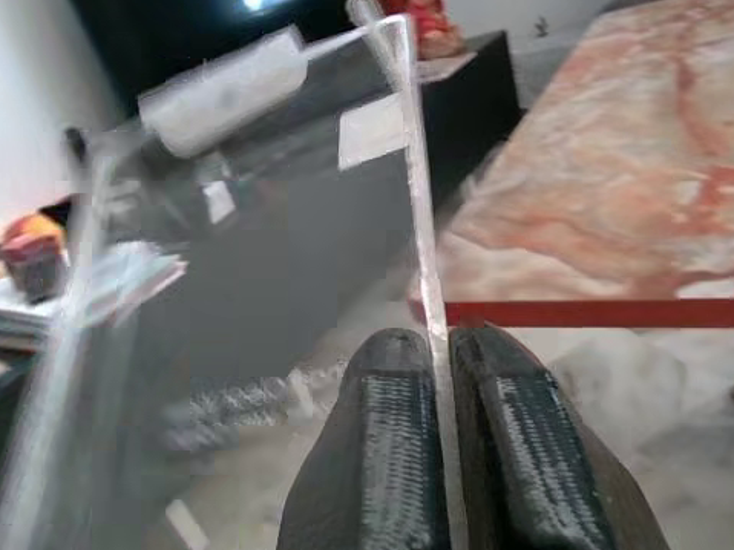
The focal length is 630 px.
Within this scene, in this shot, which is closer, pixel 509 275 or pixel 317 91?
pixel 317 91

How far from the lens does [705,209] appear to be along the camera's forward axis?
35.7 centimetres

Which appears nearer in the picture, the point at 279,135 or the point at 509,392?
the point at 509,392

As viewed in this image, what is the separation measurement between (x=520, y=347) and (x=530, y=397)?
0.014 metres

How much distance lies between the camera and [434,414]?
69mm

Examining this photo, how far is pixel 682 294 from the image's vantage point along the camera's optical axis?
0.960 ft

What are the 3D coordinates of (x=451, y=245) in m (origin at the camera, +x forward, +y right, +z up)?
(0.416, 0.057, 0.020)

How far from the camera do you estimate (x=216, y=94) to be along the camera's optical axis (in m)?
0.155

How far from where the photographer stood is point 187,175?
0.166 m

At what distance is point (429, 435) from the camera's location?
2.55 inches

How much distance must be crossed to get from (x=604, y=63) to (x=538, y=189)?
1.126 feet

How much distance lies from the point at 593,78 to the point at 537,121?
132mm

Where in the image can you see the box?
(249, 244)

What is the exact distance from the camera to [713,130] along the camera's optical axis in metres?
0.450

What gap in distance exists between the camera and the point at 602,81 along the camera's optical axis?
0.643 meters

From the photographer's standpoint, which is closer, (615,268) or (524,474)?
(524,474)

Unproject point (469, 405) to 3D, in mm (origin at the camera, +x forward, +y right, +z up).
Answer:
(74, 13, -16)

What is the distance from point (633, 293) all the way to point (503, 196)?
16.9cm
